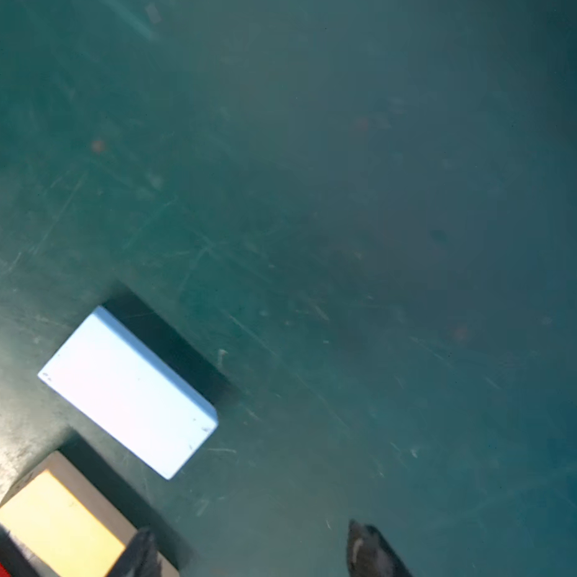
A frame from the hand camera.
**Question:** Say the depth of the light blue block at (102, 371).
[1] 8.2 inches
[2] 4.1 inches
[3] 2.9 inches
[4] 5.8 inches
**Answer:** [4]

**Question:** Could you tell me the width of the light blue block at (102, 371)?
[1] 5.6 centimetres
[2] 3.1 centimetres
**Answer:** [2]

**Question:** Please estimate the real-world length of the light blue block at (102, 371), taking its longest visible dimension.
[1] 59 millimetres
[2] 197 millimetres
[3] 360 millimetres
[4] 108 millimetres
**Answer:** [1]

